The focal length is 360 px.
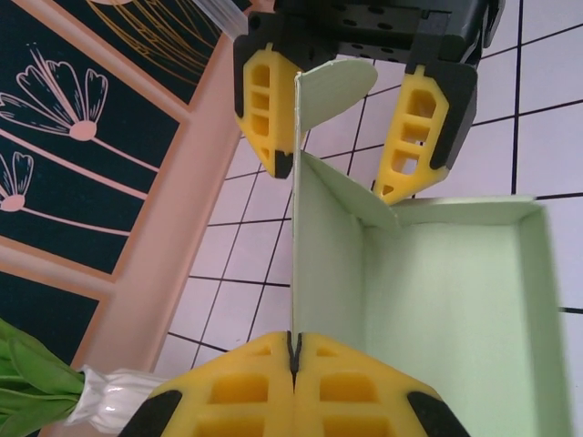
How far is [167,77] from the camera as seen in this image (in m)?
0.677

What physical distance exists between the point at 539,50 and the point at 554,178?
0.538ft

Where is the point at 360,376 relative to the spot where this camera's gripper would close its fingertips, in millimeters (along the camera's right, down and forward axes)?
(12, -4, -24)

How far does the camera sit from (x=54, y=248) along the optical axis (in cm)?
52.8

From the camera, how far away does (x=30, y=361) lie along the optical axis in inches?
11.58

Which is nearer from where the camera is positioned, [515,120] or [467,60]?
[467,60]

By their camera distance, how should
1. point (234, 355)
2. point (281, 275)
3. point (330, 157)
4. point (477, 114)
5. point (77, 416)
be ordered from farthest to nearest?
point (330, 157), point (281, 275), point (477, 114), point (77, 416), point (234, 355)

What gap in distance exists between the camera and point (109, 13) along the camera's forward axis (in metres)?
0.607

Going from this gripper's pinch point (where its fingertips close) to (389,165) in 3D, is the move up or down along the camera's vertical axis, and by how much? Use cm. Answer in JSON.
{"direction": "up", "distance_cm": 5.8}

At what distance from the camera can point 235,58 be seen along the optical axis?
0.564ft

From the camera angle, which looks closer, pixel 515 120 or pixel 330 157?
pixel 515 120

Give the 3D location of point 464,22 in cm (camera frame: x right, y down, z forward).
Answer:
(6.0, -6.9, 12.3)

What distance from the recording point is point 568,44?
14.41 inches

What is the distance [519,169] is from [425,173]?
0.258 meters

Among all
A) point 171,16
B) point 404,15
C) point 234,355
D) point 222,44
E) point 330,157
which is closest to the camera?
point 234,355

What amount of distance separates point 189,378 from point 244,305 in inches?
17.87

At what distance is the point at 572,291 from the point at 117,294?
59.4 centimetres

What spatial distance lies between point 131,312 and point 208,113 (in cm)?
41.1

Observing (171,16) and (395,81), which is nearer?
(395,81)

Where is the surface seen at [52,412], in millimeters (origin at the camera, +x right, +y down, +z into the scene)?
(-199, 161, 299)

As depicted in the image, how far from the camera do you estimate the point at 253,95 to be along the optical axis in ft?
0.575

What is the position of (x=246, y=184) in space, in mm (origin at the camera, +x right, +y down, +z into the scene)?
(-78, -65, 650)

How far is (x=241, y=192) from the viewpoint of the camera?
64.9cm

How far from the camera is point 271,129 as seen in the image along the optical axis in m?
0.176

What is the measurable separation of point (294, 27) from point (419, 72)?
64 mm

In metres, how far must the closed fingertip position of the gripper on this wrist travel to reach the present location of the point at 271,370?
0.024

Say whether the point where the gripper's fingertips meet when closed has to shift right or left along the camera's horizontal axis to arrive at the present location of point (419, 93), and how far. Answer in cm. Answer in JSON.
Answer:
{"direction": "right", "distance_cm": 4.9}
